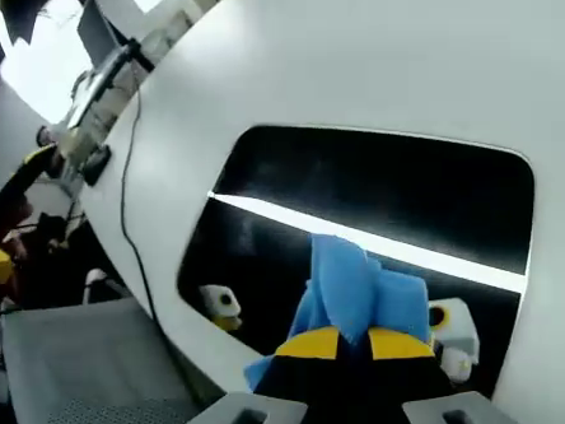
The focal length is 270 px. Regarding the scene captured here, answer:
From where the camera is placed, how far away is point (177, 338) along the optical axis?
0.635ft

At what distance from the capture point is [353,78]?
0.658ft

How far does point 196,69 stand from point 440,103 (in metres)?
0.397

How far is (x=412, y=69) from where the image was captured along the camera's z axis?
17.4cm

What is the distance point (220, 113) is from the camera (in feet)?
0.918

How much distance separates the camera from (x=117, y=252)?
0.298 meters

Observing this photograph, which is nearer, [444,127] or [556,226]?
[556,226]

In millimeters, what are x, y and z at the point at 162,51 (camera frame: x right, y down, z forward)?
(-2316, -2762, 3839)

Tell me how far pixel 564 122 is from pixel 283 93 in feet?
0.779

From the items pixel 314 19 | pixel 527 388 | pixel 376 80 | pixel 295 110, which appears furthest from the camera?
pixel 314 19

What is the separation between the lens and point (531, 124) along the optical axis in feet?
0.360

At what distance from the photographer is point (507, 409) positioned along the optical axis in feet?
0.226

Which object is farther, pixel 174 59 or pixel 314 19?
pixel 174 59

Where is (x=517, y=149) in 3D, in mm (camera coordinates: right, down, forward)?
(138, -39, 112)

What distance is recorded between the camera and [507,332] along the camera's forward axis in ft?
0.272

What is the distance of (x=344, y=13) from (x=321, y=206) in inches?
10.46

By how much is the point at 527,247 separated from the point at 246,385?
18.4cm

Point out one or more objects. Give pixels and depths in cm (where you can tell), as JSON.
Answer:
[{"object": "blue cleaning cloth", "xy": [356, 294], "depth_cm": 10.5}, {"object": "dark mirror", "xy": [404, 190]}]
